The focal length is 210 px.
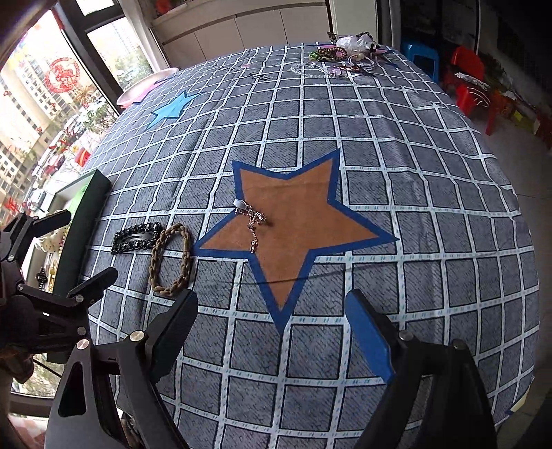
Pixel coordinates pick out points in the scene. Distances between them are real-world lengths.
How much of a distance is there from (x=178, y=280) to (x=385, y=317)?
146mm

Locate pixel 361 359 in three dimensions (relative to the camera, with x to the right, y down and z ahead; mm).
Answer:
(60, 80, 113)

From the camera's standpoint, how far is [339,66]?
11.01 inches

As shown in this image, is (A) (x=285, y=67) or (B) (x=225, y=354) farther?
(A) (x=285, y=67)

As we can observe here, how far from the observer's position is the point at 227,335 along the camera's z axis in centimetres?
13.8

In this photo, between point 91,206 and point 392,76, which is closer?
point 91,206

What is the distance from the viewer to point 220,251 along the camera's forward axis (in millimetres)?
167

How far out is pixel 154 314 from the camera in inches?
6.06

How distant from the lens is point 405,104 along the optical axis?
211mm

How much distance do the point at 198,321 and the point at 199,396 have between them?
6.2 cm

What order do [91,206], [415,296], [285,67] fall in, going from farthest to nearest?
[285,67] > [91,206] > [415,296]

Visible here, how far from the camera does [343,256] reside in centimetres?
14.5

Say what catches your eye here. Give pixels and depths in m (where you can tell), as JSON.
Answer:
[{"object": "thin chain necklace", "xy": [254, 221]}, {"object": "brown star", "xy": [296, 221], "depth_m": 0.164}, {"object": "checked tablecloth", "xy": [396, 172], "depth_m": 0.164}]

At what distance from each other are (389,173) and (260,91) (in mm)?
231

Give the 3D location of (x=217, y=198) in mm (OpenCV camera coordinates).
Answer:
(-49, -35, 191)

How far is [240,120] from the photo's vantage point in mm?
244

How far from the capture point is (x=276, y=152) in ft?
0.664

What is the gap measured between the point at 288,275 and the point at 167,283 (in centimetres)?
10.4
